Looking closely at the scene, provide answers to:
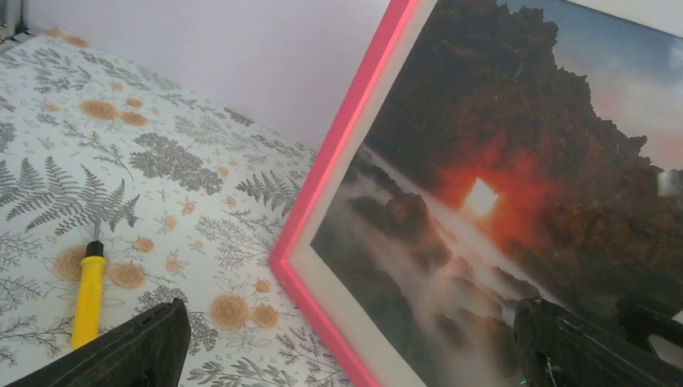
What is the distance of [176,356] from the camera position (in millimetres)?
90

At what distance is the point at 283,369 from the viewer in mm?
361

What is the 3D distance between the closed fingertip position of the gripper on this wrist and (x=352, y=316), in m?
0.281

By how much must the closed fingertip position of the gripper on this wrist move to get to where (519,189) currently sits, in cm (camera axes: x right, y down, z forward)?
(12.9, -3.7, 16.3)

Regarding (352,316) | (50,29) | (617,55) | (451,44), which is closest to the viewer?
(617,55)

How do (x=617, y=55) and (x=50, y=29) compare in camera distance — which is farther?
(x=50, y=29)

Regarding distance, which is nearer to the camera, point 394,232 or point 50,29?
point 394,232

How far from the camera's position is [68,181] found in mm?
370

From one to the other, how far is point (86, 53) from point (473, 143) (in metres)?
0.575

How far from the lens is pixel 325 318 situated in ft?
1.250

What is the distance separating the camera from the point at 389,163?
327mm

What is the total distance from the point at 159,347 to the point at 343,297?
29.8cm

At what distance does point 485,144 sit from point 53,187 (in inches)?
16.58

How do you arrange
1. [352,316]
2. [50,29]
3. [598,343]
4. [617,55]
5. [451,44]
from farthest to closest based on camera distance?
1. [50,29]
2. [352,316]
3. [451,44]
4. [617,55]
5. [598,343]

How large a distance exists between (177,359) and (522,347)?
9.0 centimetres

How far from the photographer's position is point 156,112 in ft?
1.710

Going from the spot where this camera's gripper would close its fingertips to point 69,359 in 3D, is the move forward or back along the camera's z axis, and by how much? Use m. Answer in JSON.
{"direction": "back", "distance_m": 0.033}

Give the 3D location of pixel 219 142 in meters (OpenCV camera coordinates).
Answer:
(-0.197, -0.080, 0.554)

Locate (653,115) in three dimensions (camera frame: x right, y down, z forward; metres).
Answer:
(0.188, -0.046, 0.209)

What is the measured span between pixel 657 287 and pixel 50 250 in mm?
468

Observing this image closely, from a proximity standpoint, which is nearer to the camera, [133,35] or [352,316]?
[352,316]

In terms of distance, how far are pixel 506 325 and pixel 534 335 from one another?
0.205m

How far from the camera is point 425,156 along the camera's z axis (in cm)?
30.4

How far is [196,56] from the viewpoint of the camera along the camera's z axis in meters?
0.570

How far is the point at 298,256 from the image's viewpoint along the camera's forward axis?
16.13 inches

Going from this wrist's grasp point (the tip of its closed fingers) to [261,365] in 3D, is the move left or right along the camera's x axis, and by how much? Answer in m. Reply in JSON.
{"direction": "left", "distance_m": 0.085}

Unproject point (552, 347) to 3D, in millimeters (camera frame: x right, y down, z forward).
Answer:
(47, 35, 77)
